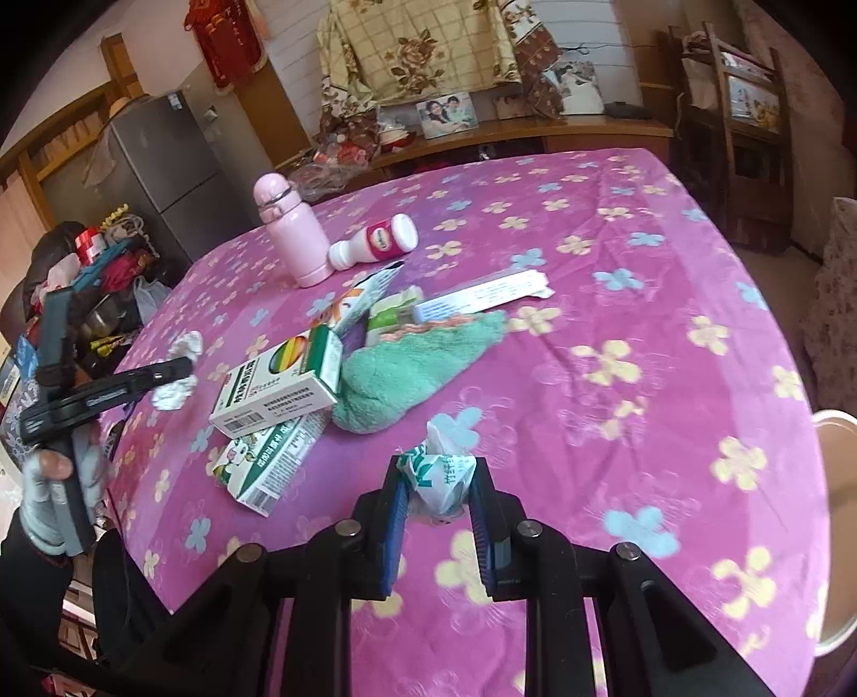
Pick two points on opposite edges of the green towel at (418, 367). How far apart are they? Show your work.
True span ≈ 4.4 cm
Edge pixels: (397, 338), (436, 391)
Span in the image = √((436 − 397)² + (391 − 338)²) = 66 px
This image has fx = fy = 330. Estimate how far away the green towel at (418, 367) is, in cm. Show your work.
Depth = focal length × true span ÷ span in the image = 330 × 4.4 ÷ 66 = 22.0 cm
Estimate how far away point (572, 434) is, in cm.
18.4
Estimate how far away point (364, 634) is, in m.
0.141
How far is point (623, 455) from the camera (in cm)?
16.3
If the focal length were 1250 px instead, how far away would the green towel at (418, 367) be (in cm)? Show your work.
Depth = focal length × true span ÷ span in the image = 1250 × 4.4 ÷ 66 = 83.3 cm
